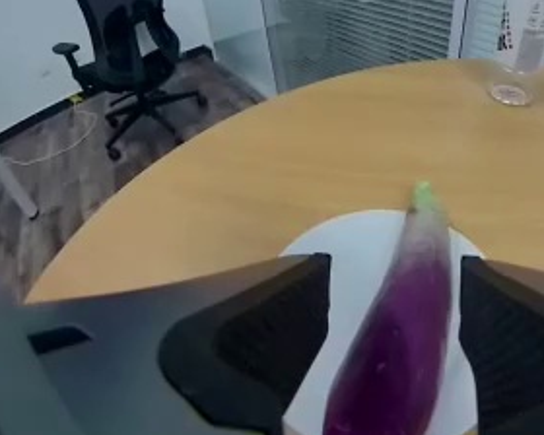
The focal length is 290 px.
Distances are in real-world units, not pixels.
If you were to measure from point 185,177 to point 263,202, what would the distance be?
0.311 feet

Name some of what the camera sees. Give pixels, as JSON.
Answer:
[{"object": "white plate", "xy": [311, 391]}, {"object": "purple eggplant", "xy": [395, 340]}]

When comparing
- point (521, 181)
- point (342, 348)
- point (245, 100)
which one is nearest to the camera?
point (342, 348)

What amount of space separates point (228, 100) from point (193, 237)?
184.7cm

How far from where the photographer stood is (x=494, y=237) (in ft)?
0.59

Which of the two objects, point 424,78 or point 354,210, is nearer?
point 354,210

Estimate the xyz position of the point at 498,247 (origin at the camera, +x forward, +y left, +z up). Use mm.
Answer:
(176, -156, -33)

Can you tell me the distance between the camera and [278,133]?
1.079 feet

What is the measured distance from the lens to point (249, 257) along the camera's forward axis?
0.24 metres

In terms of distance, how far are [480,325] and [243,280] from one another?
0.241ft

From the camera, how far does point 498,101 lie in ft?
0.89

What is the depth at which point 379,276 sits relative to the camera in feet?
0.63

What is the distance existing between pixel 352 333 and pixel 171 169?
0.24 metres

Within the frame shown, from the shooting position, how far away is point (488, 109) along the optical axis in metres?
0.27

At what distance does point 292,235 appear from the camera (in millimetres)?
239

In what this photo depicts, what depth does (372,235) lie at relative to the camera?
20.9 cm

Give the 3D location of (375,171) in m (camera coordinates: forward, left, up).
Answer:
(0.256, -0.092, 0.039)

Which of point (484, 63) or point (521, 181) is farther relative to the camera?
point (484, 63)
